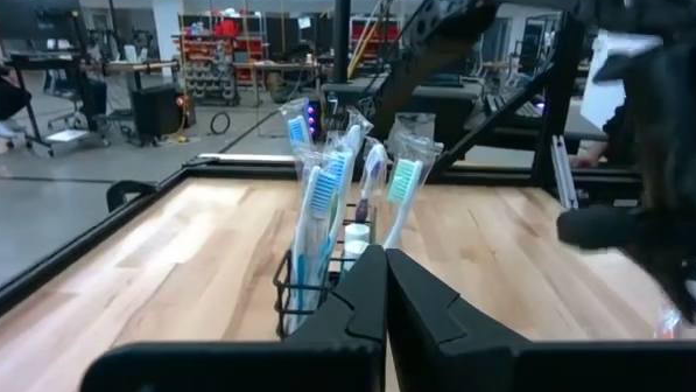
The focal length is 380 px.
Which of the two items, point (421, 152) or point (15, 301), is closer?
point (421, 152)

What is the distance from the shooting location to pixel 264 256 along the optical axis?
0.537m

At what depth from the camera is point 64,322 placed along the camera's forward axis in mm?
403

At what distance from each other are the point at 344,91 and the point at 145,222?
2.233 ft

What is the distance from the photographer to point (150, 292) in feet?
1.495

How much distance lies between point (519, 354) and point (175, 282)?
1.657 ft

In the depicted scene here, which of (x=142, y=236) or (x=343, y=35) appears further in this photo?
(x=343, y=35)

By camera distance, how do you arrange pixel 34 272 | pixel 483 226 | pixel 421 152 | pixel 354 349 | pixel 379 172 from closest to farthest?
pixel 354 349
pixel 421 152
pixel 379 172
pixel 34 272
pixel 483 226

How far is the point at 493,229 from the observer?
0.620 m

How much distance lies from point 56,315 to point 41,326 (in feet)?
0.056

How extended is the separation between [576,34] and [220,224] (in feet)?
2.345

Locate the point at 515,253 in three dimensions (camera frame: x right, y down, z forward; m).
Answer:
(0.244, 0.084, 0.545)

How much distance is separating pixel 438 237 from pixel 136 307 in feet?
1.384

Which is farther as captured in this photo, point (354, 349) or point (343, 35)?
point (343, 35)

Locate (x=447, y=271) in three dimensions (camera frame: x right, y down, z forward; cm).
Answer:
(13.3, 10.1, 50.5)

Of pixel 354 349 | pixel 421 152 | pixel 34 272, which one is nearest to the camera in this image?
pixel 354 349

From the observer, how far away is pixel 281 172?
33.01 inches

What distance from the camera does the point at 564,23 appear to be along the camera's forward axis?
2.224 ft

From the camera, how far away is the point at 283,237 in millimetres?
589

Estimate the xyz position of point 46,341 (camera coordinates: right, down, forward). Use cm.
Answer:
(-30.5, 14.7, 37.8)

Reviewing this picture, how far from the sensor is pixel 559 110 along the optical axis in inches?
28.82

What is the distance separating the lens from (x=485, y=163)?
2.829 ft

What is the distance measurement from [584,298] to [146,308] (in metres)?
0.515
